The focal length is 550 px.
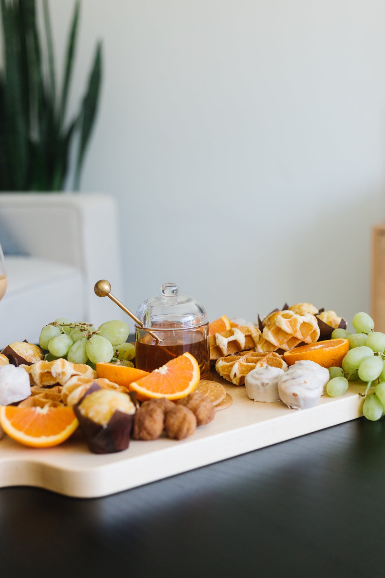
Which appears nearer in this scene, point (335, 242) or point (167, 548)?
point (167, 548)

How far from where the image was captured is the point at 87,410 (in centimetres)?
58

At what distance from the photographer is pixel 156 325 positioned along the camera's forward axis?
32.3 inches

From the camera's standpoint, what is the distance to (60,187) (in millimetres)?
2857

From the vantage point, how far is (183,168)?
2.83m

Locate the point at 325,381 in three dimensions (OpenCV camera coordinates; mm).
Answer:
(178, 123, 740)

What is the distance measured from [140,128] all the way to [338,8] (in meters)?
1.13

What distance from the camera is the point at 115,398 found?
1.94 ft

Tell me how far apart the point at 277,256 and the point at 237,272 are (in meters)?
0.24

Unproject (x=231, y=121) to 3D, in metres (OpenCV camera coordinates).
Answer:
(0.19, -0.80, 2.65)

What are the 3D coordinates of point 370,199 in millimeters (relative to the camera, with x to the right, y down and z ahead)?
(771, -387, 2395)

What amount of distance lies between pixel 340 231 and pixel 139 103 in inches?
49.3

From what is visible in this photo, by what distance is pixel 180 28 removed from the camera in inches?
105

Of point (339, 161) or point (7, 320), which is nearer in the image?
point (7, 320)

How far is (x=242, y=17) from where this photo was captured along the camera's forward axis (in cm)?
251

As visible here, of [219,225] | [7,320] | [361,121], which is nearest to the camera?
[7,320]

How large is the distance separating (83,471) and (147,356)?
26 centimetres

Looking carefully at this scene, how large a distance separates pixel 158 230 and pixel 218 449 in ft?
7.85

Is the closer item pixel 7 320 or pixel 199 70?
pixel 7 320

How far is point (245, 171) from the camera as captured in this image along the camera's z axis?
8.74 feet

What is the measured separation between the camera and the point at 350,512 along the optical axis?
53 cm

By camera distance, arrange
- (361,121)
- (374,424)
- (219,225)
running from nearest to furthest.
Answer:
(374,424), (361,121), (219,225)

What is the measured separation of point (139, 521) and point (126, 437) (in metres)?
0.10
